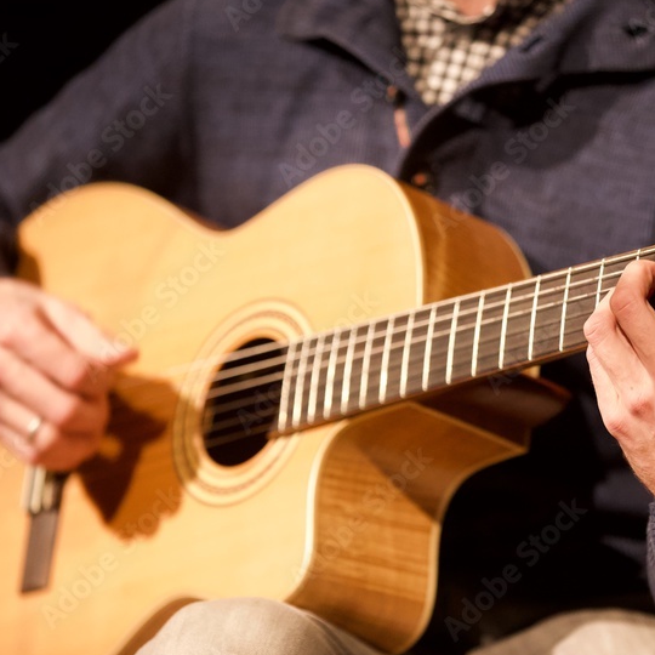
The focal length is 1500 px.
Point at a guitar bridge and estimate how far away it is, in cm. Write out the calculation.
Position in the image: (40, 524)
Edge pixels: (33, 591), (45, 468)
Apparent size = √((45 − 33)² + (591 − 468)²) = 124 px
True size ≈ 10.0 cm
Depth = focal length × true size ÷ apparent size = 1500 × 10.0 ÷ 124 = 121.0 cm
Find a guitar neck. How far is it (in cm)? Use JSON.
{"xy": [518, 324], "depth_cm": 98.1}
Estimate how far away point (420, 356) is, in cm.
101.8
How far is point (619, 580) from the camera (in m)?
1.177
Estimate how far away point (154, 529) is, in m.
1.131
